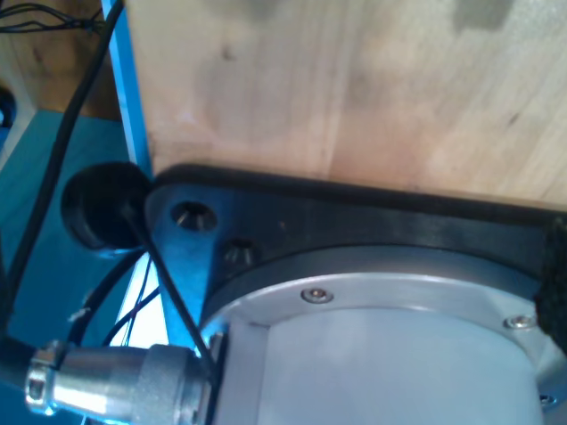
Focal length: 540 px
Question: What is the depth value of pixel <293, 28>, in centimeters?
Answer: Approximately 9.8 centimeters.

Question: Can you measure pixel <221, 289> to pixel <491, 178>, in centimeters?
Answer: Approximately 7.5 centimeters.

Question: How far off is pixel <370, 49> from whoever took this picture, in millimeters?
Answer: Approximately 100 millimeters.

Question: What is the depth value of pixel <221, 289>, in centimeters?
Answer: Approximately 14.9 centimeters.

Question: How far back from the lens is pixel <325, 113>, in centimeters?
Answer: Approximately 11.1 centimeters.

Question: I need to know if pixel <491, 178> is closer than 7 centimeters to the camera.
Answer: No.

